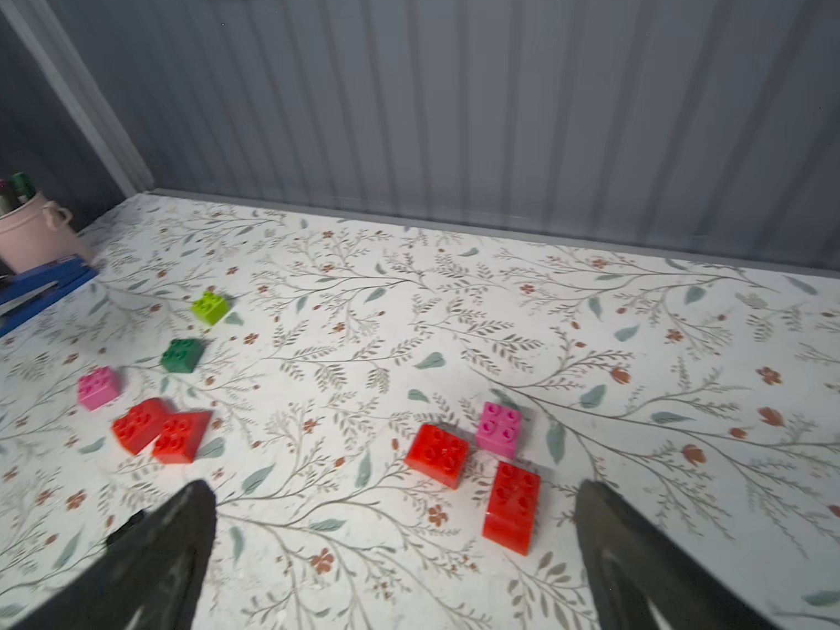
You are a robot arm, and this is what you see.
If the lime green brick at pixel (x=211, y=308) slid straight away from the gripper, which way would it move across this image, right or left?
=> Left
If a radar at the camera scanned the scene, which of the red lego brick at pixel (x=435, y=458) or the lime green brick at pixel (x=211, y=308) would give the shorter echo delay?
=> The red lego brick
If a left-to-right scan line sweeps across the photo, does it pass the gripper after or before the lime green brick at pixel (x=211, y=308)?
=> After
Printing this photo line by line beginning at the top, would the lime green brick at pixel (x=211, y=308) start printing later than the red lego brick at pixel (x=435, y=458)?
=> No
